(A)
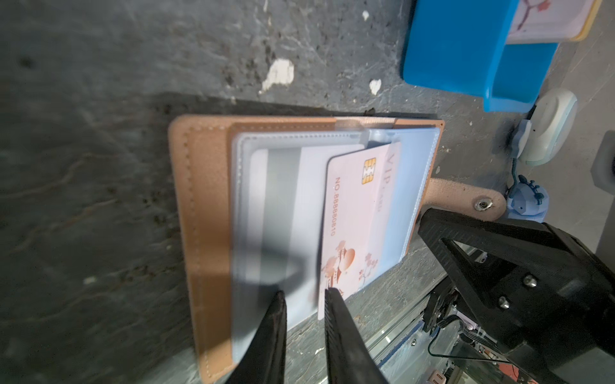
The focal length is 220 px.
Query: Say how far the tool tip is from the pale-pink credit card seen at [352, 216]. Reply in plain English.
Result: The gap between the jaw tips and the pale-pink credit card seen at [352, 216] is about 4.5 cm.
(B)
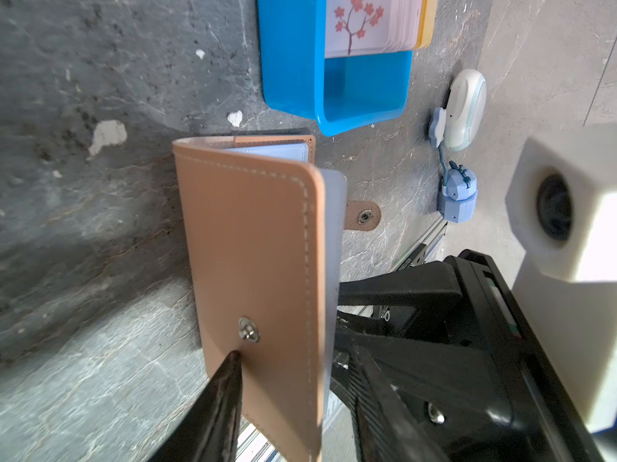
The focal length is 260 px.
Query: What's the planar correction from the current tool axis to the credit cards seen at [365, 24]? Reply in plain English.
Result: The gripper is lined up with the credit cards seen at [365, 24] once it moves 2.7 cm right and 10.7 cm up.
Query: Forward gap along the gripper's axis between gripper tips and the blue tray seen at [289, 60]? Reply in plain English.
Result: To be level with the blue tray seen at [289, 60], the gripper must still advance 5.7 cm.
